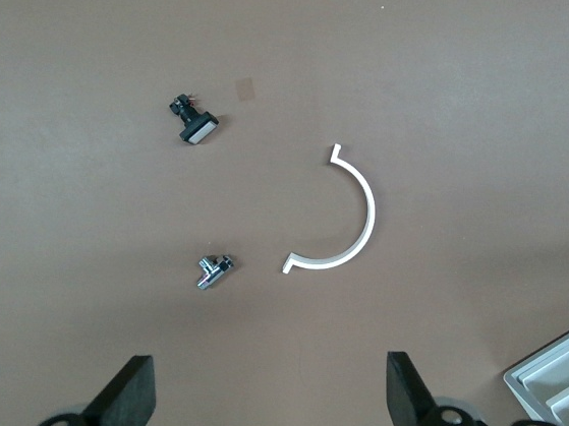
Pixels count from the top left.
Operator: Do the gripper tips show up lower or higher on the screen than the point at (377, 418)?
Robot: higher
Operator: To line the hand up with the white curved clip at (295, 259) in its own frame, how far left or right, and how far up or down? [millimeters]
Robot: right: 7 mm, down: 36 mm
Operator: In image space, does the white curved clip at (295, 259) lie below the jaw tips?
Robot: no
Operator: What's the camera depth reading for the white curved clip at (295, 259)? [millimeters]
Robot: 554 mm
